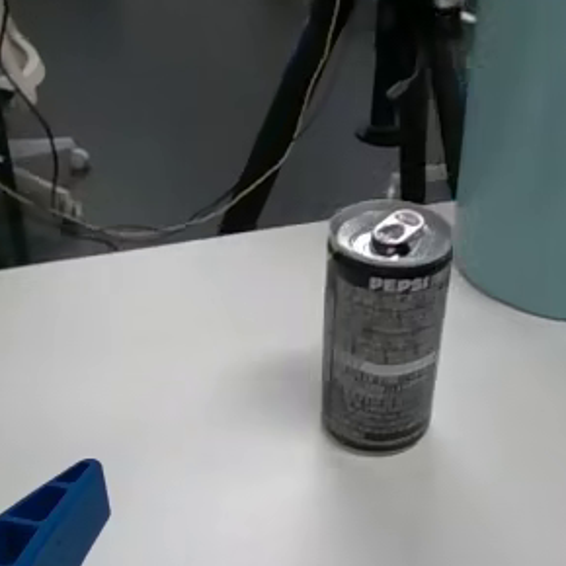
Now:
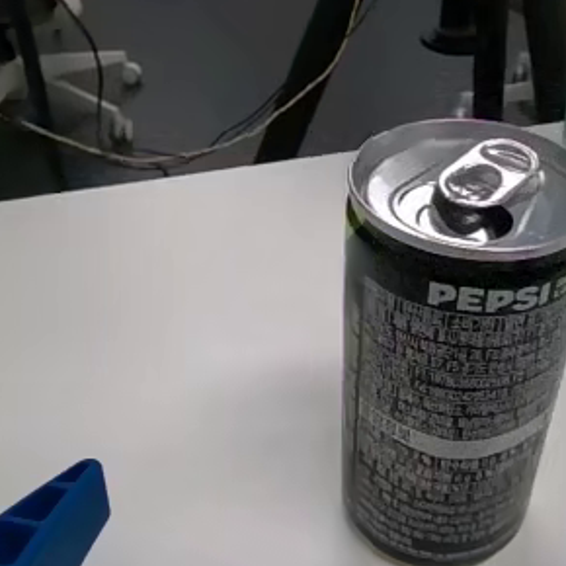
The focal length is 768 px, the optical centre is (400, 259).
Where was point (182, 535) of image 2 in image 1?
[228, 443]
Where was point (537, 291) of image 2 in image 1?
[421, 281]
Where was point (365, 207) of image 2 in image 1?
[337, 244]
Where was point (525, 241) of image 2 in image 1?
[416, 257]
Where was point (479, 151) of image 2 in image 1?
[394, 216]
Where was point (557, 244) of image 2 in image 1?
[430, 258]
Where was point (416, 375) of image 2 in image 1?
[364, 327]
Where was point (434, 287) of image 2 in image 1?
[372, 280]
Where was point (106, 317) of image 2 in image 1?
[158, 330]
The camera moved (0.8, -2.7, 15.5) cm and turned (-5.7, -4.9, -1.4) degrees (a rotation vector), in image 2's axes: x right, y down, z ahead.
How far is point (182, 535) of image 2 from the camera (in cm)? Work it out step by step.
Same point in image 1: (228, 443)
Lens distortion: small
Corrected for the turn = (228, 443) rotated by (5.7, 4.9, 1.4) degrees = (295, 358)
Shift in y = 358 − 535 = -177 px
Pixels from centre = 358 − 259 = 99 px
Depth = (focal length × move down − pixels from centre × move ahead) / shift = (768 × (-2.7) − 99 × 15.5) / (-177) = (-2073.6 − 1534.5) / (-177) = -3608.1 / (-177) = 20.4 cm
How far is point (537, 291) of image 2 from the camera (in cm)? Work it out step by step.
Same point in image 1: (421, 281)
Lens distortion: small
Corrected for the turn = (421, 281) rotated by (5.7, 4.9, 1.4) degrees = (488, 206)
Shift in y = 206 − 291 = -85 px
Pixels from centre = 206 − 259 = -53 px
Depth = (focal length × move down − pixels from centre × move ahead) / shift = (768 × (-2.7) − (-53) × 15.5) / (-85) = (-2073.6 − (-821.5)) / (-85) = -1252.1 / (-85) = 14.7 cm
